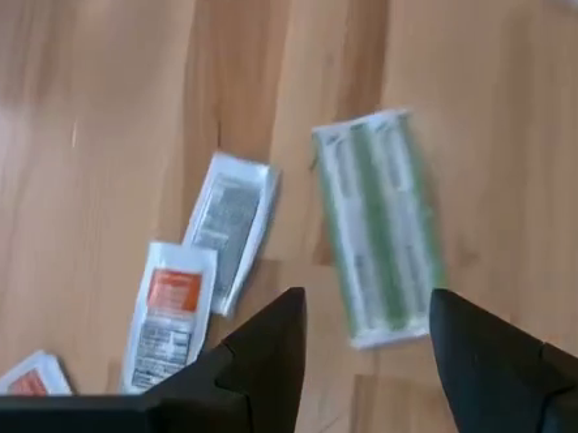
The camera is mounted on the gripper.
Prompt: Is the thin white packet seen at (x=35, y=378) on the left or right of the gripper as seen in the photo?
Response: Going by the photo, left.

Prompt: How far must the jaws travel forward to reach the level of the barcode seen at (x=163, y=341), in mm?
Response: About 48 mm along the axis.

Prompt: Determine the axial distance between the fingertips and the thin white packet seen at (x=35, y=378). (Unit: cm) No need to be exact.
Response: Around 5 cm forward.

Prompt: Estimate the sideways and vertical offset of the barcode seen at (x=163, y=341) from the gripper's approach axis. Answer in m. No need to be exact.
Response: Move 0.08 m left and 0.04 m down.

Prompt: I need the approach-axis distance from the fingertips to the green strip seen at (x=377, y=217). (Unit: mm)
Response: Still 66 mm.

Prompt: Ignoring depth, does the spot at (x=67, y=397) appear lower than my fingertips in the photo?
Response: Yes.

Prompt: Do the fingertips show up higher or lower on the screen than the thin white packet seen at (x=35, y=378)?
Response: The fingertips are higher in the 2D image.

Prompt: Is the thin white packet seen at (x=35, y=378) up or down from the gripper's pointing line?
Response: Move down.

